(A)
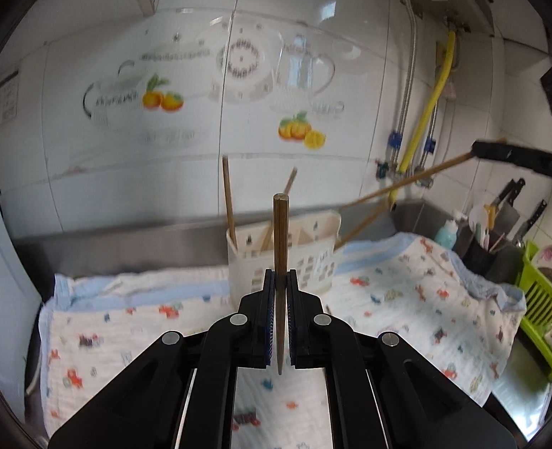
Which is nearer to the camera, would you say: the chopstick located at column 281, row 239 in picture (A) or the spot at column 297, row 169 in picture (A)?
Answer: The chopstick located at column 281, row 239 in picture (A)
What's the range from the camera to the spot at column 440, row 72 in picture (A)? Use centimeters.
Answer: ~38.6 centimetres
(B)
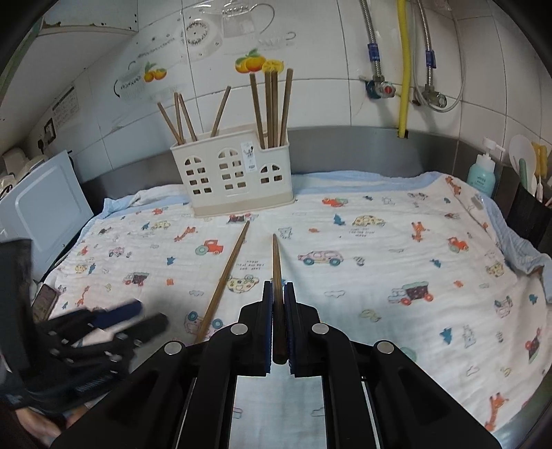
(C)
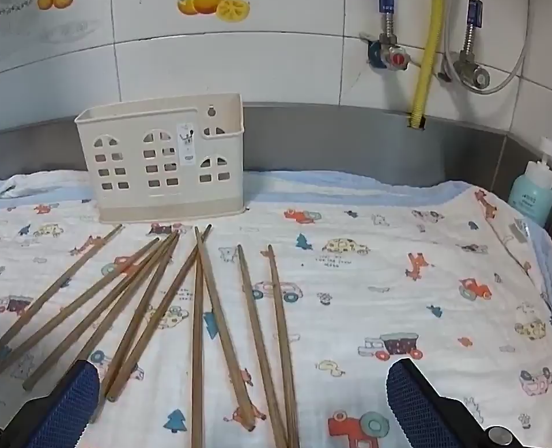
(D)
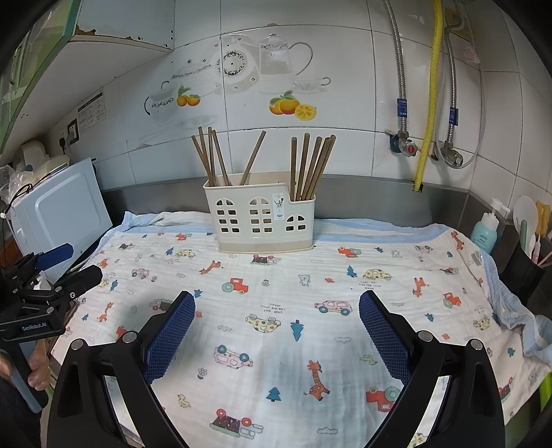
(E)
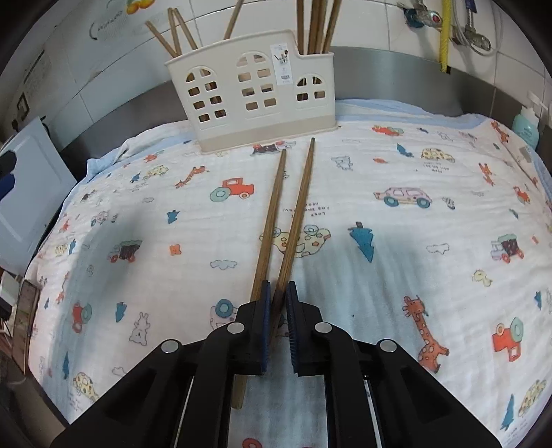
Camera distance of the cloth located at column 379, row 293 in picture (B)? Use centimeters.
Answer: ~20.8 centimetres
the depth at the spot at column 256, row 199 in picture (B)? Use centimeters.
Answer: ~36.4 centimetres
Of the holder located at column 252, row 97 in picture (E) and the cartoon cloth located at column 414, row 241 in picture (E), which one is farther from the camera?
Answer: The holder
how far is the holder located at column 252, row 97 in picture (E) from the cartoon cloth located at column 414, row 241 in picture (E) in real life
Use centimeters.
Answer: ~22.1 centimetres
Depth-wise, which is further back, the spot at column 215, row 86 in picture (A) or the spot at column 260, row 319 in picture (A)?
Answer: The spot at column 215, row 86 in picture (A)
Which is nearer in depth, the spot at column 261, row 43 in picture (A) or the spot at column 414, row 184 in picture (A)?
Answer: The spot at column 261, row 43 in picture (A)
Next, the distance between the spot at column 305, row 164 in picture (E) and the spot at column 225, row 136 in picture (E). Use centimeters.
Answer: ~11.5 centimetres
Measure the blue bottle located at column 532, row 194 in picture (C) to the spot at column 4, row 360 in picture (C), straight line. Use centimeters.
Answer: ~63.8 centimetres
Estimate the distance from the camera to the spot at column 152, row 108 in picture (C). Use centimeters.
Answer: ~40.8 centimetres
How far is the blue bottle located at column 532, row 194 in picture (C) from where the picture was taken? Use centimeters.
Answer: ~39.1 centimetres
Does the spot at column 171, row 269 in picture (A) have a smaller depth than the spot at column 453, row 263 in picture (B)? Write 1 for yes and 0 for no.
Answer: 0
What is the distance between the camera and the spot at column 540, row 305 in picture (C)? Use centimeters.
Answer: ~32.2 centimetres
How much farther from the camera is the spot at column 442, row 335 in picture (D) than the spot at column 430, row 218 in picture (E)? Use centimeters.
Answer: 7.3 centimetres
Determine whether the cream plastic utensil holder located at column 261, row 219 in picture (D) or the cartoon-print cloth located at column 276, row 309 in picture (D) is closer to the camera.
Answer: The cartoon-print cloth
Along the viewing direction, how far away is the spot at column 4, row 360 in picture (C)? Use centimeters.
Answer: ~23.0 centimetres
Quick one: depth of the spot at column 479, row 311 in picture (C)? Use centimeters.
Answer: ~31.5 centimetres
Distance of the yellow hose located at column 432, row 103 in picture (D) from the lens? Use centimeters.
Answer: ~28.8 centimetres
